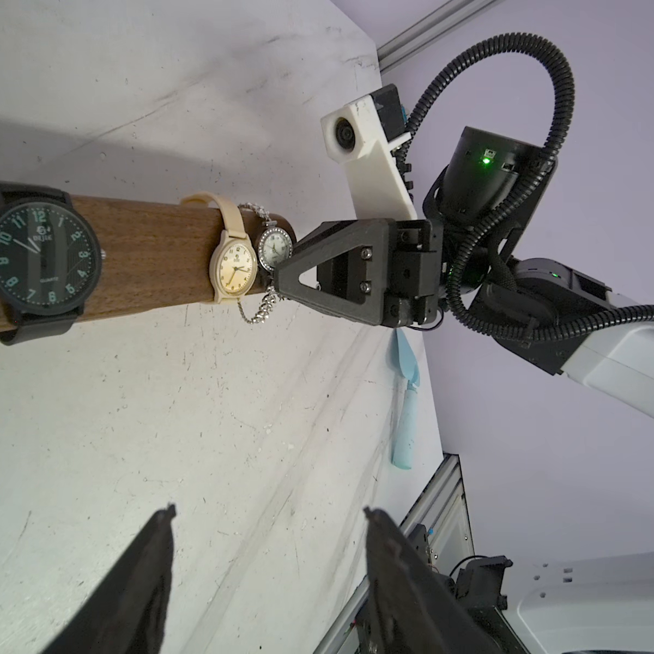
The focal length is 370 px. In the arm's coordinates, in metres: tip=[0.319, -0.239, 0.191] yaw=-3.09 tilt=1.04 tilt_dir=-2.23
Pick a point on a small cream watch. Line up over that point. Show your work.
Small cream watch: pixel (234, 267)
Spot straight below the gripper: (50, 471)
Error right in the image ~ 0.053 m
Error up in the image ~ 0.105 m
Image right, in the arm's axes = (cos(yaw), sin(yaw)) = (cos(-3.09), sin(-3.09)) = (-0.999, -0.052)
Image up, in the arm's axes = (-sin(yaw), cos(yaw)) = (0.052, -0.999)
Move = error right * image right + error up * image up = 0.053 * (-0.999, -0.052) + 0.105 * (0.052, -0.999) = (-0.047, -0.108) m
Goal = tip + move = (0.319, -0.239) + (-0.047, -0.108) = (0.272, -0.347) m
Length of the move = sqrt((-0.047)**2 + (-0.108)**2) = 0.118 m
Lined up to begin with (within 0.02 m)? 0.118 >= 0.02, so no
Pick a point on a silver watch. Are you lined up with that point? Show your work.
Silver watch: pixel (274, 248)
Spot straight below the gripper: (50, 471)
Error right in the image ~ 0.083 m
Error up in the image ~ 0.126 m
Image right, in the arm's axes = (cos(yaw), sin(yaw)) = (cos(-3.09), sin(-3.09)) = (-0.999, -0.052)
Image up, in the arm's axes = (-sin(yaw), cos(yaw)) = (0.052, -0.999)
Move = error right * image right + error up * image up = 0.083 * (-0.999, -0.052) + 0.126 * (0.052, -0.999) = (-0.076, -0.130) m
Goal = tip + move = (0.319, -0.239) + (-0.076, -0.130) = (0.243, -0.369) m
Length of the move = sqrt((-0.076)**2 + (-0.130)**2) = 0.151 m
Lined up (within 0.02 m)? 0.151 >= 0.02, so no
